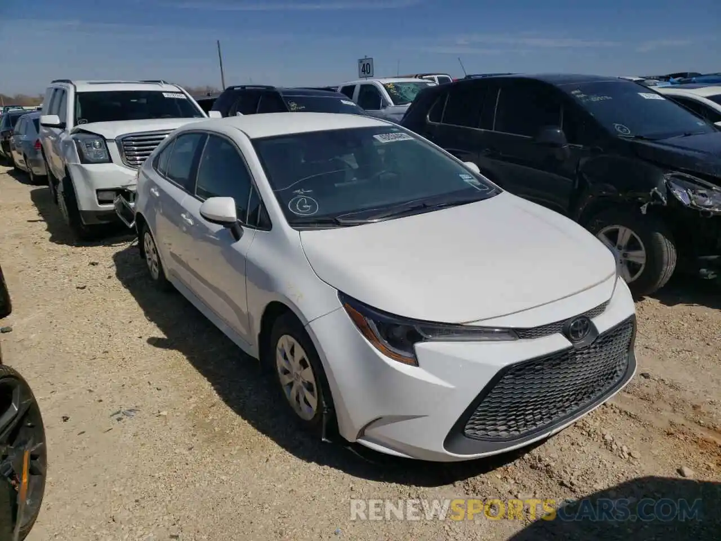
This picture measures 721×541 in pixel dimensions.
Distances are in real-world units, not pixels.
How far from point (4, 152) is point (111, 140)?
40.6 feet

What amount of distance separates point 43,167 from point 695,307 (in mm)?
11996

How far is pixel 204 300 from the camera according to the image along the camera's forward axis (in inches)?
164

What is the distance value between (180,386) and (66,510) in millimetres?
1139

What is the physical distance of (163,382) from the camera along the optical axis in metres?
3.92

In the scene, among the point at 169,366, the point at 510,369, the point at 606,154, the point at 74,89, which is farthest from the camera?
the point at 74,89

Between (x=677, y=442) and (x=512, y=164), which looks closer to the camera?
(x=677, y=442)

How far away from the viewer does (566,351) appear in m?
2.60

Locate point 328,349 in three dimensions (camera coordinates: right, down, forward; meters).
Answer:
(-0.15, 0.37, 2.69)

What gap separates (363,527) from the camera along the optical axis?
262 cm

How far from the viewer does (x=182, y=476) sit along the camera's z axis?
118 inches

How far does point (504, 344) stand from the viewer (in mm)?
2504

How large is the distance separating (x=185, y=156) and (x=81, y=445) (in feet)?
7.49

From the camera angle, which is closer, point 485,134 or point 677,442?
point 677,442

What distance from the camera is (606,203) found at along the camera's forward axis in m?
4.95

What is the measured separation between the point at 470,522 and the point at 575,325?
1.02 meters

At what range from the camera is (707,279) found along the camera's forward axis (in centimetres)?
498

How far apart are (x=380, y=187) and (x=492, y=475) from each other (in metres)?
1.81

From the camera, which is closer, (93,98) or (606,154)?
(606,154)

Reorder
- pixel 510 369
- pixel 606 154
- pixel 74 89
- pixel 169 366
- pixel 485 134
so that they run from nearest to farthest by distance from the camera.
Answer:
1. pixel 510 369
2. pixel 169 366
3. pixel 606 154
4. pixel 485 134
5. pixel 74 89

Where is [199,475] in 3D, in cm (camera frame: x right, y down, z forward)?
(-84, 107, 299)

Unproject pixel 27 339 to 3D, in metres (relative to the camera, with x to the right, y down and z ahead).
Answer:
(-2.70, 0.56, 4.68)

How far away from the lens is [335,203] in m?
3.41
